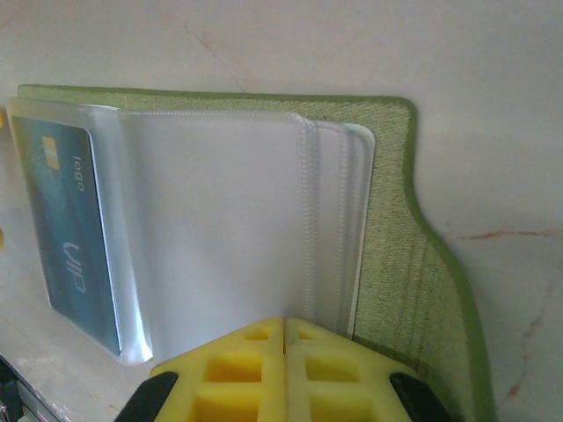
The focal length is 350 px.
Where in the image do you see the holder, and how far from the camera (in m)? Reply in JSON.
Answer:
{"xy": [391, 220], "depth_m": 0.074}

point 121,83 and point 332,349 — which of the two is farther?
point 121,83

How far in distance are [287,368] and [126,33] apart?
102 millimetres

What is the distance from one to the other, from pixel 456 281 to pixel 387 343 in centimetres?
2.4

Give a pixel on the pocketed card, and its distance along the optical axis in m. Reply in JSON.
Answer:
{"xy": [67, 228], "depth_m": 0.128}

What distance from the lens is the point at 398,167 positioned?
0.071 m

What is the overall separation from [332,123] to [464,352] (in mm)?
56

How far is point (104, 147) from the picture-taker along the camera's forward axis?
0.107 metres

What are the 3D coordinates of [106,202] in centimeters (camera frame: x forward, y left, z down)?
(11.3, 5.7, -0.3)

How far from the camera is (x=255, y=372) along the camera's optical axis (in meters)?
0.073

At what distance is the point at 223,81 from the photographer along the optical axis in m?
0.088

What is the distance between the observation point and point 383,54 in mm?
67

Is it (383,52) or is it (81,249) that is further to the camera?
(81,249)

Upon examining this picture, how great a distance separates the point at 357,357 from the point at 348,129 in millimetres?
47

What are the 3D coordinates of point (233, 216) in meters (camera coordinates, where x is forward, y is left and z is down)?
(0.095, 0.013, 0.002)

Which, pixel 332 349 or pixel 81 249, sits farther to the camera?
pixel 81 249

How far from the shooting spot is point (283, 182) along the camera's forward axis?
84mm

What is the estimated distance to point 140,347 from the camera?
0.137 meters

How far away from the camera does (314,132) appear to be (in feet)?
0.251
